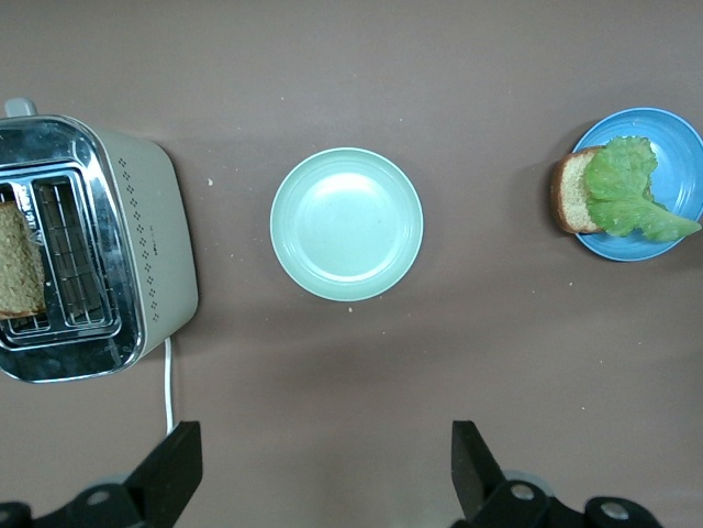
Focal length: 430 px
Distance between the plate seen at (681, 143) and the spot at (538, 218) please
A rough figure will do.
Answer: approx. 0.21 m
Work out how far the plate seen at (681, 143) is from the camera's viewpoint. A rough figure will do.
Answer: approx. 0.56 m
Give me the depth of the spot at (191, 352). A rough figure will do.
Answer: approx. 0.60 m
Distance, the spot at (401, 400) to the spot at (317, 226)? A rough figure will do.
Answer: approx. 0.28 m
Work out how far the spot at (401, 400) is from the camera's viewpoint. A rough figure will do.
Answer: approx. 0.62 m
